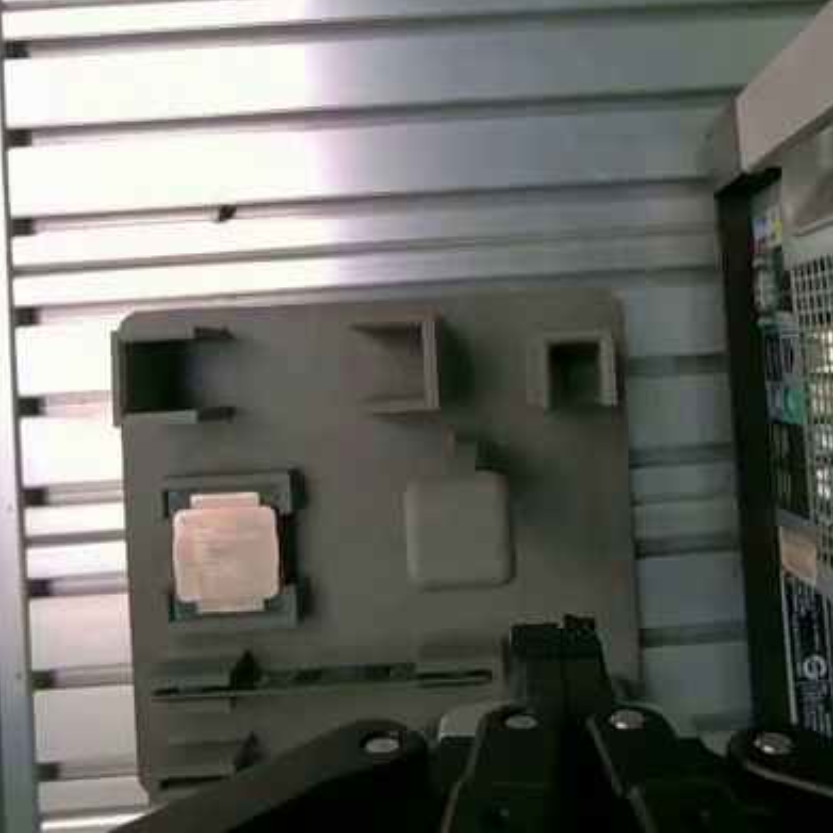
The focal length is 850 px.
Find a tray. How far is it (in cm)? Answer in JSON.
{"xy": [363, 452], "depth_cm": 36.5}
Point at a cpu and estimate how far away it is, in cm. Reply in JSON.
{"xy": [226, 552], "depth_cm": 34.8}
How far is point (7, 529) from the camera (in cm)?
36.8
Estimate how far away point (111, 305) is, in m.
0.374
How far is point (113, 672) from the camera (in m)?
0.367
